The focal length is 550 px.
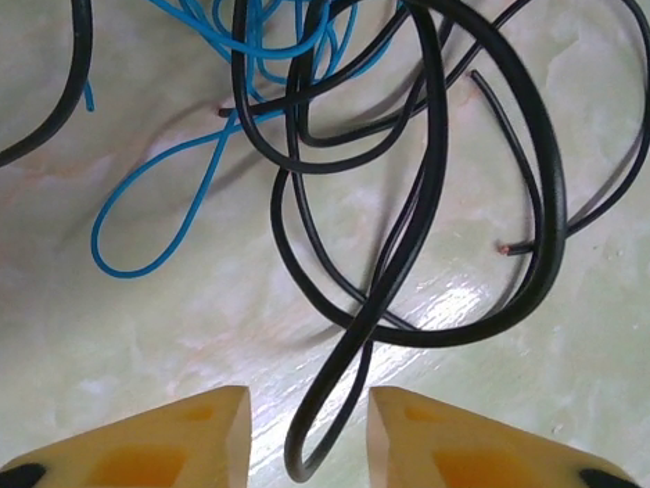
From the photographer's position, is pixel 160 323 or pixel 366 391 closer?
pixel 160 323

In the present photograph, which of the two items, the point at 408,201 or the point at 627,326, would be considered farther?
the point at 627,326

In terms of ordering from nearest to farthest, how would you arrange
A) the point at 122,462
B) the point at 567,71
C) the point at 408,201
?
the point at 122,462 → the point at 408,201 → the point at 567,71

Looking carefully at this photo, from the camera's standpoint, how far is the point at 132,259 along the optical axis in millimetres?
162

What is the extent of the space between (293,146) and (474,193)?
7.4cm

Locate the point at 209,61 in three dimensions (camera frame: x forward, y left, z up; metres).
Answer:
(0.165, 0.036, 0.057)

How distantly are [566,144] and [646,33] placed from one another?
57 millimetres

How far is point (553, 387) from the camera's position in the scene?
0.717ft

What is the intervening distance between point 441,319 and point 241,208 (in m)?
0.083

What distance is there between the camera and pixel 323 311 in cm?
17.8

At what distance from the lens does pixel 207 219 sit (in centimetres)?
16.9

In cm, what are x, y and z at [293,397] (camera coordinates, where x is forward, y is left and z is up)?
(18.2, 1.1, -5.0)

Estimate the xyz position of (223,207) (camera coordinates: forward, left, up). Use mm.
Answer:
(170, 32, 12)

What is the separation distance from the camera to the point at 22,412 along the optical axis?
6.08 inches

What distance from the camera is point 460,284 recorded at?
201 millimetres

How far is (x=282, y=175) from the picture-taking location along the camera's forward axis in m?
0.167

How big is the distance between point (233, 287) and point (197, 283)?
1.1cm

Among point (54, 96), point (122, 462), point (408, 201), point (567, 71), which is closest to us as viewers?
point (122, 462)

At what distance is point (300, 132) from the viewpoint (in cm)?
16.6

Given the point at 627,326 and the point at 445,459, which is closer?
the point at 445,459

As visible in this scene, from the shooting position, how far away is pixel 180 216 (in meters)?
0.166

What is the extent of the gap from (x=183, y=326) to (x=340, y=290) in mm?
53
